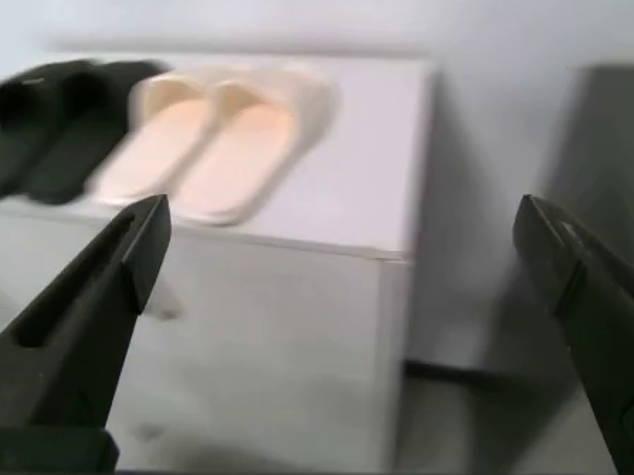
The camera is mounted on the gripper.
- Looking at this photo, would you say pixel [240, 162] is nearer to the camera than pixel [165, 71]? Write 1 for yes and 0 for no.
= 1
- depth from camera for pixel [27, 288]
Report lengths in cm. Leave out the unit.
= 49.5
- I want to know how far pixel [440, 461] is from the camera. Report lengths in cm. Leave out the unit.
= 86.1
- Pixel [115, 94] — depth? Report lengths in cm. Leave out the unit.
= 47.9
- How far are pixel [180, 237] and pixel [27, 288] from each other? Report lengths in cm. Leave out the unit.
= 22.9
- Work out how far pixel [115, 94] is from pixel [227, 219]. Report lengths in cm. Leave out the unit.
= 21.6
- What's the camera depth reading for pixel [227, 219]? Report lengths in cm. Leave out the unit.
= 37.9
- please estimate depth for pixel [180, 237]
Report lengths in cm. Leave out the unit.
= 39.1
